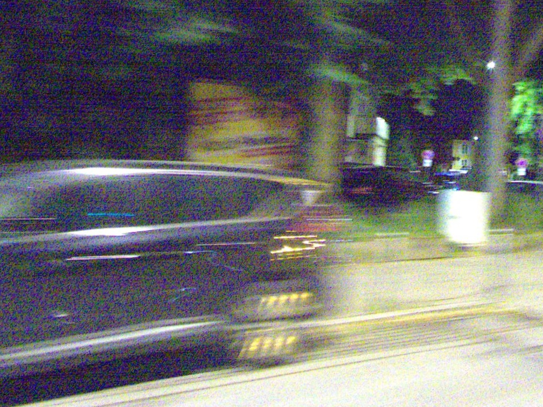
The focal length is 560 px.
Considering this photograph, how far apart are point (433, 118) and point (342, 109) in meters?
22.2

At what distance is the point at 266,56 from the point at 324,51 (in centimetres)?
246

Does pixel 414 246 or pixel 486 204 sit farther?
pixel 486 204

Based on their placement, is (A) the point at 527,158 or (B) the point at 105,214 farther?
(A) the point at 527,158

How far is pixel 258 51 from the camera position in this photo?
10.1 meters

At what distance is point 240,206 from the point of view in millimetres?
4807

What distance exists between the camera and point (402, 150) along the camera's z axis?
140ft

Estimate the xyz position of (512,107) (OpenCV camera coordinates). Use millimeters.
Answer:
(15142, -5763, 34380)

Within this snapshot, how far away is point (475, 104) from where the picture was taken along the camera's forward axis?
49.1 feet

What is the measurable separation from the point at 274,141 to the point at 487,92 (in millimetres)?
7630

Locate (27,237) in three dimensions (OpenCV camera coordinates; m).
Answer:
(-1.67, 0.22, 3.98)

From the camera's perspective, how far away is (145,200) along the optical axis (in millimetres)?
4448

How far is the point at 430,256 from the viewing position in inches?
426

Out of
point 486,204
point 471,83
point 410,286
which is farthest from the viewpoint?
point 471,83

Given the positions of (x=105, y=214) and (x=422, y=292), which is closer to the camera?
(x=105, y=214)

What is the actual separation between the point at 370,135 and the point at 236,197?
3044 cm

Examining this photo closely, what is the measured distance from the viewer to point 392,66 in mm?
22927

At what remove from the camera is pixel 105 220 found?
425cm

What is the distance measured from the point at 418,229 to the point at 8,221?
28.6ft

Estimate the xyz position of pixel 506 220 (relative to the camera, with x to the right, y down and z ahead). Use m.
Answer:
(5.25, 0.37, 12.36)

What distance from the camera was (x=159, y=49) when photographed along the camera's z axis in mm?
7744

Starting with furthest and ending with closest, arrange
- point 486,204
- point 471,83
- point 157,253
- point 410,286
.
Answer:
point 471,83 → point 486,204 → point 410,286 → point 157,253

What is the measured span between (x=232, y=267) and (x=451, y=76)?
76.4 ft
